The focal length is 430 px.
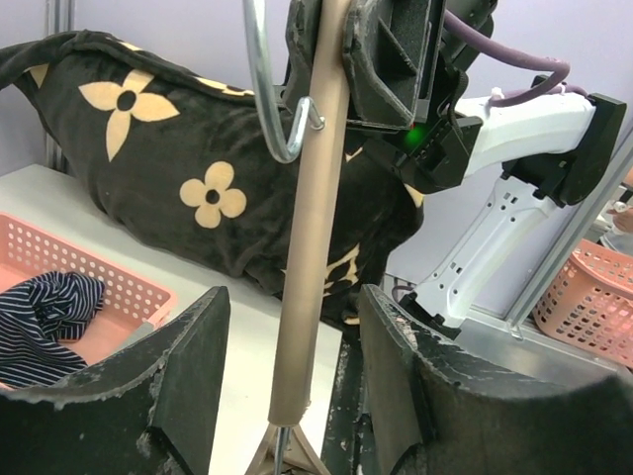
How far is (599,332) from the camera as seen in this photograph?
85.1cm

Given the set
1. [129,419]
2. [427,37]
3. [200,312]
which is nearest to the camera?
[129,419]

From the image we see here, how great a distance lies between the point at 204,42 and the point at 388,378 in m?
0.811

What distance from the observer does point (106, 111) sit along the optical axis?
0.638m

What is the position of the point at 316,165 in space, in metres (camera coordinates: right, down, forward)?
(0.000, -0.022, 0.134)

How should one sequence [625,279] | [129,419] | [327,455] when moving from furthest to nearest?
[625,279], [327,455], [129,419]

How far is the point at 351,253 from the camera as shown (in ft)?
2.158

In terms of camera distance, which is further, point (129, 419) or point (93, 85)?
point (93, 85)

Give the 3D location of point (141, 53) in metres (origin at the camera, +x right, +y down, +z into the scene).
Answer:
(-0.281, -0.295, 0.673)

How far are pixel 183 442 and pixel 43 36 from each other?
932 mm

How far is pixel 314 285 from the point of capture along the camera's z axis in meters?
0.135

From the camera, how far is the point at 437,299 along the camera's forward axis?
0.546 meters

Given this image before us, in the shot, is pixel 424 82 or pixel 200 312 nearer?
pixel 200 312

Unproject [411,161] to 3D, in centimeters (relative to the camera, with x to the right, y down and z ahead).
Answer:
(7.0, -5.6, 32.0)

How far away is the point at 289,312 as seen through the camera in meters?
0.134

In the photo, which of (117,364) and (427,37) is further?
(427,37)

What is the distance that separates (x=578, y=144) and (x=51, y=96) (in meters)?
0.759

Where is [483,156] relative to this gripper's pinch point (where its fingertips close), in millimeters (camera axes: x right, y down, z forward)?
(155, -90, 234)

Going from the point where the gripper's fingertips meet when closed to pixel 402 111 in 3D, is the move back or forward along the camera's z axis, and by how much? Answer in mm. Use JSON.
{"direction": "forward", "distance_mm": 30}

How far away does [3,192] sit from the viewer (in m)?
0.741

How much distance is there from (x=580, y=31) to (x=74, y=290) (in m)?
0.802

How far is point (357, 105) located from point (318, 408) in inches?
19.00

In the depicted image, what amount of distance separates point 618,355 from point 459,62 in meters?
0.838

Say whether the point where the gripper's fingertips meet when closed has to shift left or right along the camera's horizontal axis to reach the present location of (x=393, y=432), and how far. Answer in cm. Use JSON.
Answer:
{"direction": "right", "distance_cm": 2.3}

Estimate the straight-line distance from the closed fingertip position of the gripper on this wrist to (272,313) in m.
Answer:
0.555

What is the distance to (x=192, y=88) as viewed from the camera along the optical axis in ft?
2.092

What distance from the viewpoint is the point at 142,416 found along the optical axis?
6.8cm
